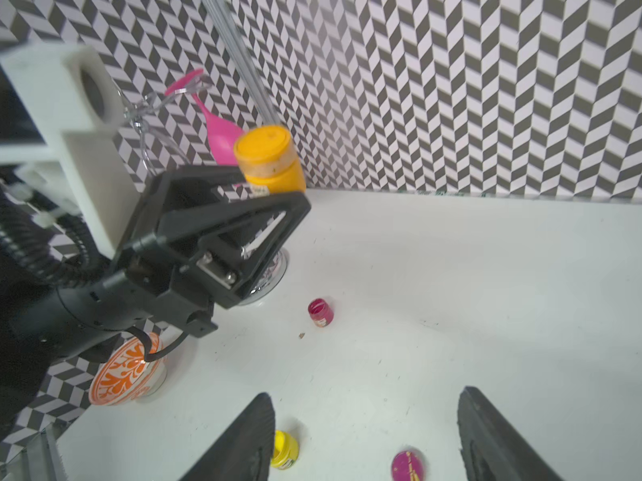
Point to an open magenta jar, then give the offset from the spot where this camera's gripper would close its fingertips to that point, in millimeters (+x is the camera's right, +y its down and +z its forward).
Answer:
(320, 312), offset (-13, 50, 321)

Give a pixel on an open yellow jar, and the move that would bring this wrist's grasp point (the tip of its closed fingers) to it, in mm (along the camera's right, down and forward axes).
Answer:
(284, 447), offset (-55, 163, 208)

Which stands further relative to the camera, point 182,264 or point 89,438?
point 89,438

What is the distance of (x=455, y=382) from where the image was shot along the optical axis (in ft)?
0.970

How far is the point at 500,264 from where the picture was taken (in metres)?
0.387

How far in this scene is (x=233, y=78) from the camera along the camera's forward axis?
698 mm

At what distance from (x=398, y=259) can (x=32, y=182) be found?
1.430ft

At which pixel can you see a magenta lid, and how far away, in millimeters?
[407,464], 258 millimeters

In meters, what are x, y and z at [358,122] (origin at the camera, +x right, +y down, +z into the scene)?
(0.088, -0.241, 0.594)

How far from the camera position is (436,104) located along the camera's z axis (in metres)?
0.463

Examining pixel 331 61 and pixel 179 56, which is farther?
pixel 179 56

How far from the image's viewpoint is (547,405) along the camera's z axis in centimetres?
24.6

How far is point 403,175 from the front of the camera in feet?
1.972

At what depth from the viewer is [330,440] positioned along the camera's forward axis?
1.005ft

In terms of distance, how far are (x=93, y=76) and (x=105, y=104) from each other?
11mm

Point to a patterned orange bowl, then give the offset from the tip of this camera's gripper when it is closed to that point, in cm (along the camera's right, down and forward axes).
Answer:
(127, 374), offset (-33.5, 15.6, 38.7)

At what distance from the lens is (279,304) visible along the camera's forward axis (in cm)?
50.4

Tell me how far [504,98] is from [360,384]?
446 mm

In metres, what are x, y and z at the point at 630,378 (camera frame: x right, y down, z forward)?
(0.312, 0.130, 0.232)

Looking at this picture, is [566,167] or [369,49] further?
[369,49]

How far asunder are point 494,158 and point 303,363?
45.5cm
